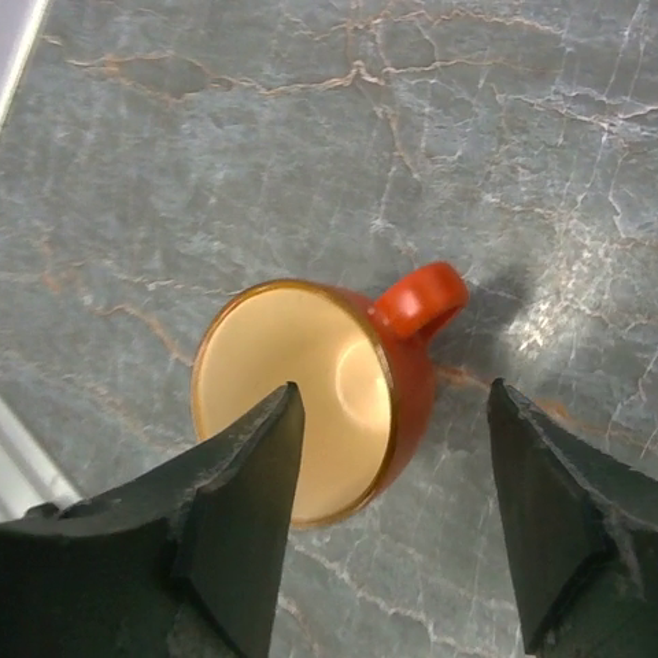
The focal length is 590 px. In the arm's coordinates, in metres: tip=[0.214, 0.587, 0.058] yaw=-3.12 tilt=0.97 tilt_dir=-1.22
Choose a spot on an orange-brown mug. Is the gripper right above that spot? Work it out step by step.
Orange-brown mug: at (300, 332)
Going straight down, the gripper lands at: (399, 396)
Gap right in the image ≈ -0.026 m
Gap up in the image ≈ 0.017 m
Image right, in the arm's axes = (cos(yaw), sin(yaw)) = (cos(-3.12), sin(-3.12)) = (-1.000, -0.022)
Image up, in the arm's axes = (-sin(yaw), cos(yaw)) = (0.022, -1.000)
Move = gap right * image right + gap up * image up = -0.026 * (-1.000, -0.022) + 0.017 * (0.022, -1.000) = (0.026, -0.016) m
Goal = tip + move = (0.214, 0.587) + (0.026, -0.016) = (0.240, 0.571) m
Length of the move = sqrt(0.026^2 + (-0.016)^2) = 0.031 m
Lined up (within 0.02 m)? 0.031 >= 0.02, so no
